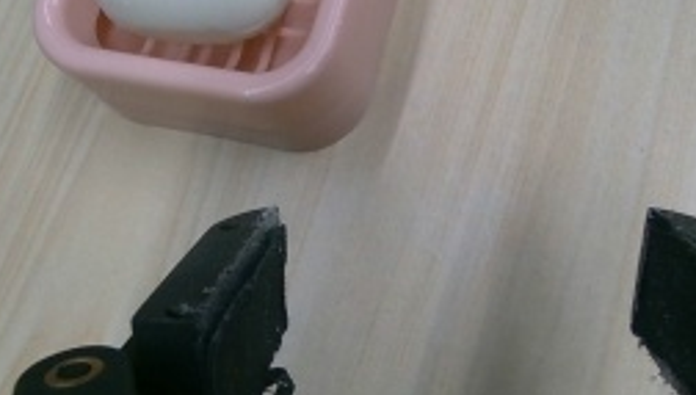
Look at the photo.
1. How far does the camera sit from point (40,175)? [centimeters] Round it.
Approximately 19 centimeters.
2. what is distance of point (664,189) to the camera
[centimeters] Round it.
Approximately 15 centimeters.
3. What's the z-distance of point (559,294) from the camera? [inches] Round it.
Approximately 6 inches.
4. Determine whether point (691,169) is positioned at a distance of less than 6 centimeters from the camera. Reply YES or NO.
NO.
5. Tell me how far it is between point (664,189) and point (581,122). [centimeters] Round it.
Approximately 3 centimeters.
